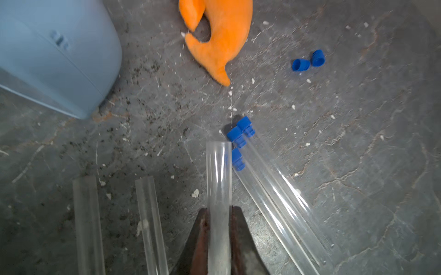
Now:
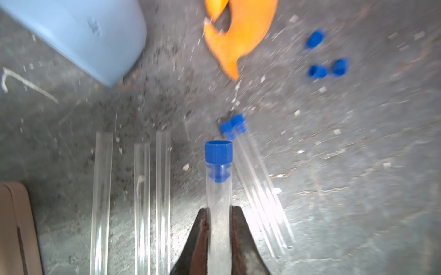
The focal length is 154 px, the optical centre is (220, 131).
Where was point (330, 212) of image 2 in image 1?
[353, 198]
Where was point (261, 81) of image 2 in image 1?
[252, 82]
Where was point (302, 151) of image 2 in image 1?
[310, 143]
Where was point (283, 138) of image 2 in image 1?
[289, 135]
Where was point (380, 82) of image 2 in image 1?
[352, 66]
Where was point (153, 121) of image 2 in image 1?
[145, 149]
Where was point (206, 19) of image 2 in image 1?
[183, 32]
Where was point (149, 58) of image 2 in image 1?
[128, 80]
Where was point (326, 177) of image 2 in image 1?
[338, 163]
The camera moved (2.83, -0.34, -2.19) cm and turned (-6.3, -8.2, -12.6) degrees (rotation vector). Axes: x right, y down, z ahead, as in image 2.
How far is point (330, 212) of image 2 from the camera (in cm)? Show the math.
Same point in image 1: (353, 198)
Lens distortion: small
Corrected for the turn = (353, 198) rotated by (6.3, 8.2, 12.6) degrees = (369, 218)
Disparity in x = 369 − 330 = 39 px
Pixels from centre = 369 − 220 = 149 px
Depth = (focal length × move right − pixels from centre × move ahead) / disparity = (154 × 2.83 − 149 × (-2.19)) / 39 = (435.82 − (-326.31)) / 39 = 762.13 / 39 = 19.5 cm
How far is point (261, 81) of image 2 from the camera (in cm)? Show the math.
Same point in image 1: (252, 82)
Lens distortion: small
Corrected for the turn = (252, 82) rotated by (6.3, 8.2, 12.6) degrees = (291, 71)
Disparity in x = 291 − 261 = 30 px
Pixels from centre = 291 − 220 = 71 px
Depth = (focal length × move right − pixels from centre × move ahead) / disparity = (154 × 2.83 − 71 × (-2.19)) / 30 = (435.82 − (-155.49)) / 30 = 591.31 / 30 = 19.7 cm
